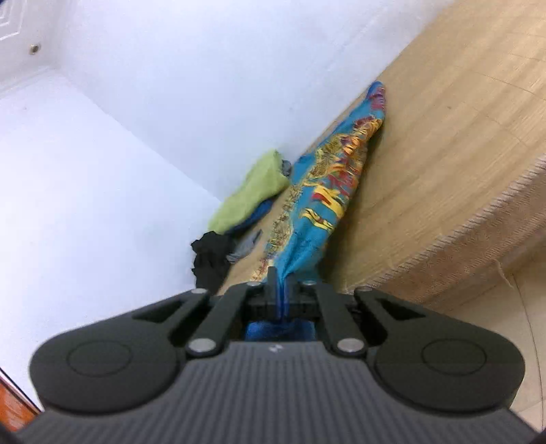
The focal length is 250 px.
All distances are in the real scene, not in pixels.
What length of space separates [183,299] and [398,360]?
0.242ft

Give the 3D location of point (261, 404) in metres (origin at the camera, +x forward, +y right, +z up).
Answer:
(0.043, -0.003, -0.034)

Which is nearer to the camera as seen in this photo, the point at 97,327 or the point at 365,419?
the point at 365,419

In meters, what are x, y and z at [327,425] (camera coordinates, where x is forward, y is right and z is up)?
(0.038, 0.009, -0.036)

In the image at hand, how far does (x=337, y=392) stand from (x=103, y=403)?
51 mm

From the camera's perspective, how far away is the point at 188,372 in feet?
0.166

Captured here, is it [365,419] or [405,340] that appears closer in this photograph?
[365,419]

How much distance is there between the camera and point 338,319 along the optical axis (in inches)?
2.89

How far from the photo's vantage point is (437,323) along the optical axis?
0.063 meters

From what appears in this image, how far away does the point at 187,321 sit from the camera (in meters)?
0.074

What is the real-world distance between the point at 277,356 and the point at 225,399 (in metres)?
0.018

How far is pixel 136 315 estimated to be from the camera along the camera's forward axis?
7.1 cm

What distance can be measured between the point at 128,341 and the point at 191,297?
0.109ft

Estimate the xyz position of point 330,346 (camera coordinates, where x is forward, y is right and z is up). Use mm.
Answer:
(62, 14, -29)

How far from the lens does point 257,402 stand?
4.3cm

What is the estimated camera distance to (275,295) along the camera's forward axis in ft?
0.339

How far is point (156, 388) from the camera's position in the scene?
0.144 ft

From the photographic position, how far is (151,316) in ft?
0.243

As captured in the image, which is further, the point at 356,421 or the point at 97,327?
the point at 97,327
